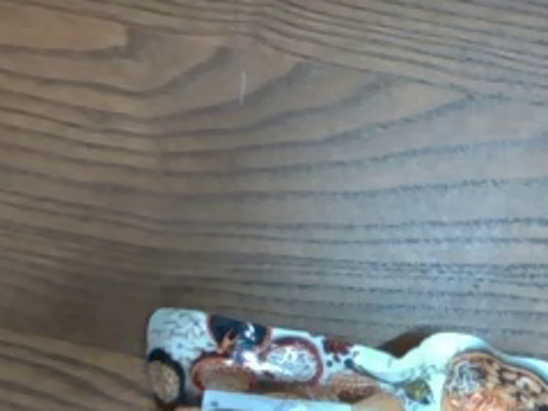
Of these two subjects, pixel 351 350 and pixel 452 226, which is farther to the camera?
pixel 452 226

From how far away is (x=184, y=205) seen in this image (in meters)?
0.281

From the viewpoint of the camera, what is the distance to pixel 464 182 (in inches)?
11.11

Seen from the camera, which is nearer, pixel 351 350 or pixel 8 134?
pixel 351 350

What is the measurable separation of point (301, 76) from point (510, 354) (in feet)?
0.423

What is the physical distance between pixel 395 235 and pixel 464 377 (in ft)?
0.190

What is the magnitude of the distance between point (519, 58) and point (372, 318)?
0.112 m

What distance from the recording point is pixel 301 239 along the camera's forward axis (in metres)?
0.280

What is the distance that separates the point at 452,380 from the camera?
9.89 inches

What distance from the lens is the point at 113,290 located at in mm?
278

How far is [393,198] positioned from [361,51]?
5.7 centimetres

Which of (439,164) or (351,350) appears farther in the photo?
(439,164)

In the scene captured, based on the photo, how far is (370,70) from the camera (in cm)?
28.6

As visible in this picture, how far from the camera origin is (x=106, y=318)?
0.277 metres

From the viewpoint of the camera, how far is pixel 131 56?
0.287m

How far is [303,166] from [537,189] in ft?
0.287

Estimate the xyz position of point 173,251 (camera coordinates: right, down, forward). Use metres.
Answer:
(-0.038, 0.017, 0.279)

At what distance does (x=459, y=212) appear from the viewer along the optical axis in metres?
0.281

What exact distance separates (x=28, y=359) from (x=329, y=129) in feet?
0.467

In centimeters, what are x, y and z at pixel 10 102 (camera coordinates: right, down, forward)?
(-10.2, -4.0, 28.5)

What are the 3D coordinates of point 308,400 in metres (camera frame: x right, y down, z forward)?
(0.011, 0.064, 0.244)
